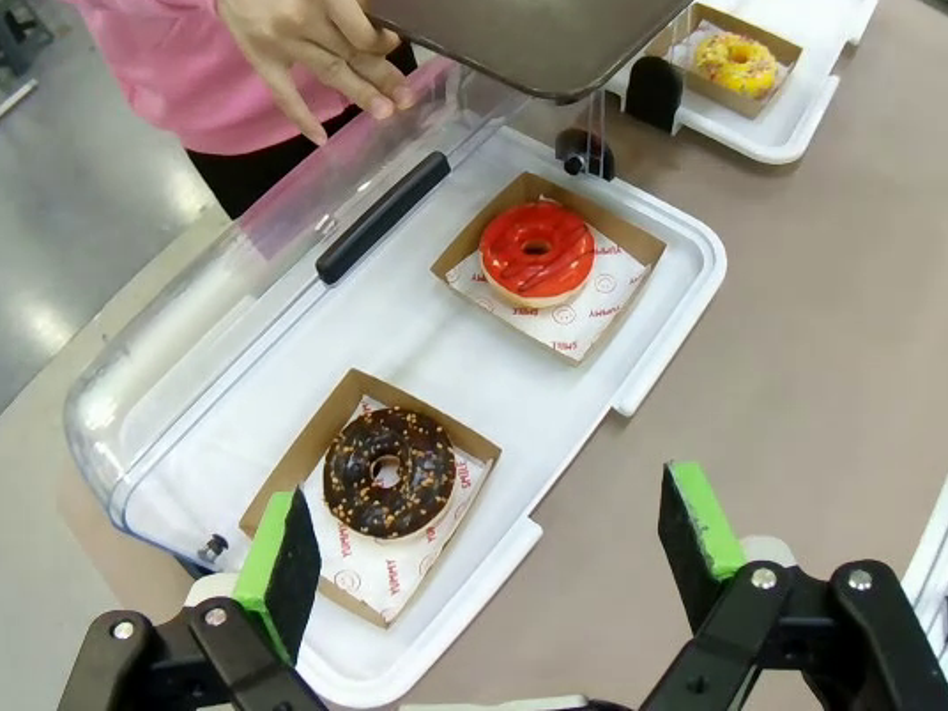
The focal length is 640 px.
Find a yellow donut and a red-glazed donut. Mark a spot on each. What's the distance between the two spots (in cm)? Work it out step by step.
Yellow donut: pixel (731, 61), depth: about 61.0 cm
Red-glazed donut: pixel (538, 246), depth: about 51.2 cm
Gap in the image plane: about 30.5 cm
Depth gap = 61.0 - 51.2 = 9.8 cm
Distance = sqrt(gap in the image plane^2 + depth gap^2) = sqrt(30.5^2 + 9.8^2) = 32.0 cm
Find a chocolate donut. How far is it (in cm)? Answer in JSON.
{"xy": [382, 512], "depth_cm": 40.3}
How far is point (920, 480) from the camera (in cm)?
40.0
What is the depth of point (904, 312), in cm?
47.6
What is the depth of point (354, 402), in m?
0.465
